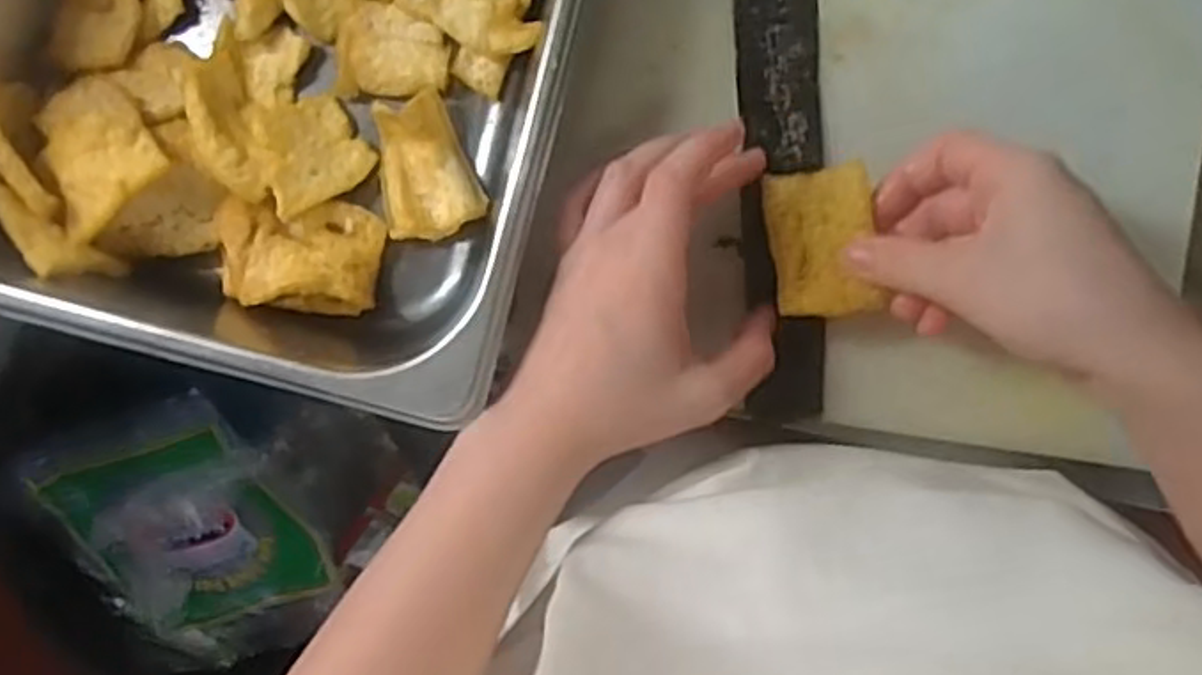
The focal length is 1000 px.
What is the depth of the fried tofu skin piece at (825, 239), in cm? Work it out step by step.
Opposite edges: (814, 171), (832, 319)
Actual size ≈ 6.0 cm
Apparent size = √((832 − 814)² + (319 − 171)²) = 149 px
Distance = focal length × actual size ÷ apparent size = 1000 × 6.0 ÷ 149 = 40.3 cm
